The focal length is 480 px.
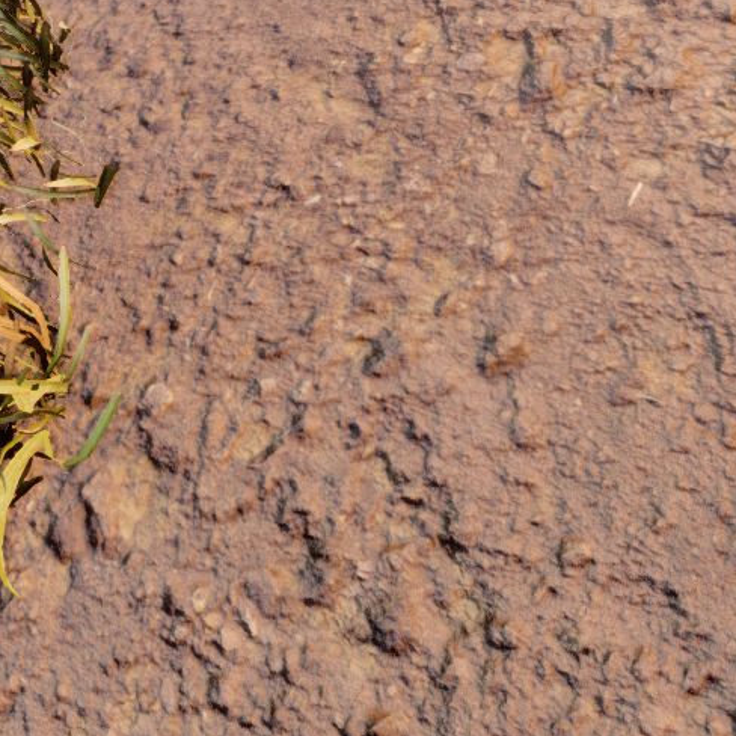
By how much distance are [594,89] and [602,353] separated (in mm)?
1919

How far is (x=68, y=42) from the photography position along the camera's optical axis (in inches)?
196

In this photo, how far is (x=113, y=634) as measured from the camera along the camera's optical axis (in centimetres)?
295

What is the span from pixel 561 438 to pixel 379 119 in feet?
8.55

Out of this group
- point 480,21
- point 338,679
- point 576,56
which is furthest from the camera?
point 480,21

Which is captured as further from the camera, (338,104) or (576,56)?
(338,104)

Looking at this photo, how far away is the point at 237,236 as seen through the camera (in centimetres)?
347

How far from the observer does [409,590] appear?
259cm

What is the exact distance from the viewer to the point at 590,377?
2534 mm

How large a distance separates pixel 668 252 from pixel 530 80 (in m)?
1.64

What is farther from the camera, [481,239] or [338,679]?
[481,239]

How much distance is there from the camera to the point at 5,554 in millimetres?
3216

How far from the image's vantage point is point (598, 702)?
229 cm

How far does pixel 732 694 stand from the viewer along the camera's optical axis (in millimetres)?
2140

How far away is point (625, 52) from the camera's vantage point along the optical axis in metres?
3.08

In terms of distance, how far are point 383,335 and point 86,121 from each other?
12.0ft

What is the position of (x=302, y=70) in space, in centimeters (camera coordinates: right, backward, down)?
(-54, -388, -248)

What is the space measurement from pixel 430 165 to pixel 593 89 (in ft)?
4.04

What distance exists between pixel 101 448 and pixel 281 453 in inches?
47.0

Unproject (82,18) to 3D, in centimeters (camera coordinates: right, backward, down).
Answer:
(-298, -507, -368)

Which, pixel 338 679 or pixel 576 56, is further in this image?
pixel 576 56

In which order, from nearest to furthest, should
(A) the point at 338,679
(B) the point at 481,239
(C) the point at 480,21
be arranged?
(A) the point at 338,679 → (B) the point at 481,239 → (C) the point at 480,21

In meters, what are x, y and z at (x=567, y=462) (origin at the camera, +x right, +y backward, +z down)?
(1.05, -2.48, 0.49)
